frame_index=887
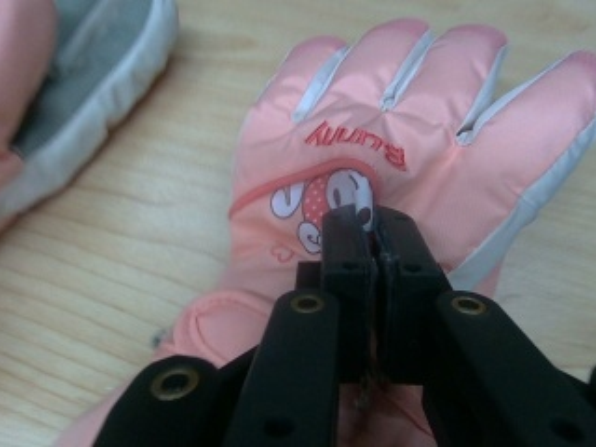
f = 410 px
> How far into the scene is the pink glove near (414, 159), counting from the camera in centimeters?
11.9 centimeters
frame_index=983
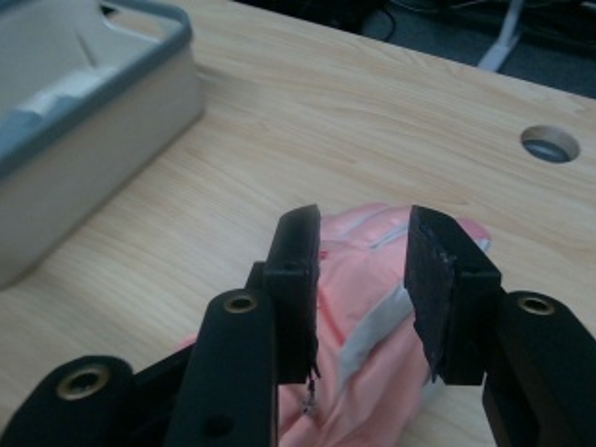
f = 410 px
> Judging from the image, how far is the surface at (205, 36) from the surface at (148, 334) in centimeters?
37.1 centimeters
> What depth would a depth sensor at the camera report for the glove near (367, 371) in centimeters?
17.0 centimeters
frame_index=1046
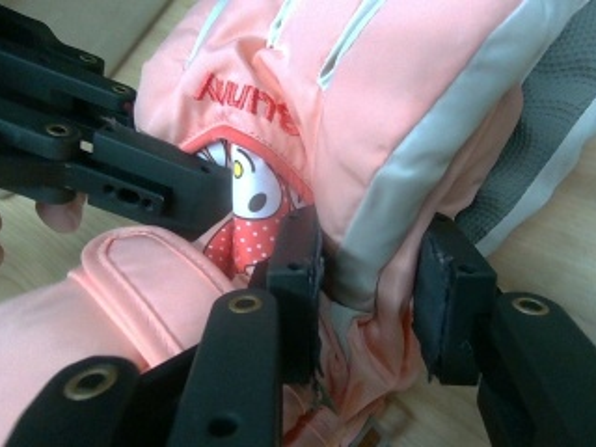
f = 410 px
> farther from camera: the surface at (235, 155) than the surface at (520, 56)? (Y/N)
Y
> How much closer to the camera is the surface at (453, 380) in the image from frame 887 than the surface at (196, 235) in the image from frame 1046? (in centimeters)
3.7 centimeters
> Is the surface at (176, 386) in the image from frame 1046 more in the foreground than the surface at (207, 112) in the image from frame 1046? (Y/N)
Y
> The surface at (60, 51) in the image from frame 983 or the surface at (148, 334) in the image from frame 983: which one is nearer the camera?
the surface at (148, 334) in the image from frame 983
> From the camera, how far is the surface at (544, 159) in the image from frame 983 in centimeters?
33.2 centimeters
